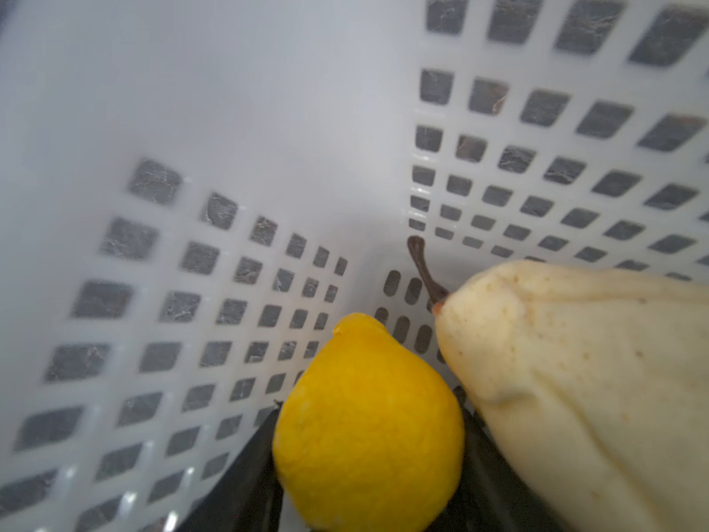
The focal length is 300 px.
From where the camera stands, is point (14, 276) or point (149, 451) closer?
point (14, 276)

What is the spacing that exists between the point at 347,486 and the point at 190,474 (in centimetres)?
4.8

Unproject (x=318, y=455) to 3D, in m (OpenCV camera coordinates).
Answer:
(-0.008, 0.039, 0.067)

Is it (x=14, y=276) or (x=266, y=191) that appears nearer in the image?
(x=14, y=276)

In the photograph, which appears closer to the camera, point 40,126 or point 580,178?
point 40,126

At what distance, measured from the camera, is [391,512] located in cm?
6.6

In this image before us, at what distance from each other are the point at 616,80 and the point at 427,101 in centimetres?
3.3

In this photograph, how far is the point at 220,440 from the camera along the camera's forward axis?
3.56 inches

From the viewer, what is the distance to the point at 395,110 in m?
0.068

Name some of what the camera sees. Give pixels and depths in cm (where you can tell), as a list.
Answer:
- yellow lemon (369, 424): 6.7 cm
- beige pear (604, 391)

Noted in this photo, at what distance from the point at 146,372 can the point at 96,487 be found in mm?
23

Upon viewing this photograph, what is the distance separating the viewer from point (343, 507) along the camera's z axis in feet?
0.215

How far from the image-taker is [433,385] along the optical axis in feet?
0.251

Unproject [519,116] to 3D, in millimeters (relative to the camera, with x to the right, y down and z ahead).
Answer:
(34, -29, 60)

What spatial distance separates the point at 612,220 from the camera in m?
0.074

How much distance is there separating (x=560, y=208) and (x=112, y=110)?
9.7cm

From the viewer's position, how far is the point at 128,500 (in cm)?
7.2

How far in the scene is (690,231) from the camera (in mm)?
68
